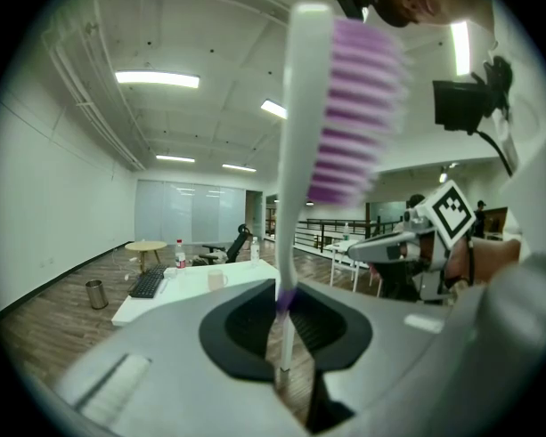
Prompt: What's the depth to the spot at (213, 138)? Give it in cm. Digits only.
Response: 386

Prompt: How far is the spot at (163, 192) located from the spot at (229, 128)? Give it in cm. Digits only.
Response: 327

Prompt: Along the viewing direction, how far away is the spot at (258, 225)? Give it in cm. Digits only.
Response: 574

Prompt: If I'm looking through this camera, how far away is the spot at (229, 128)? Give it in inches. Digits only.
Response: 135

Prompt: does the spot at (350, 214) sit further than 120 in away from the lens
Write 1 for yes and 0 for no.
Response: 1

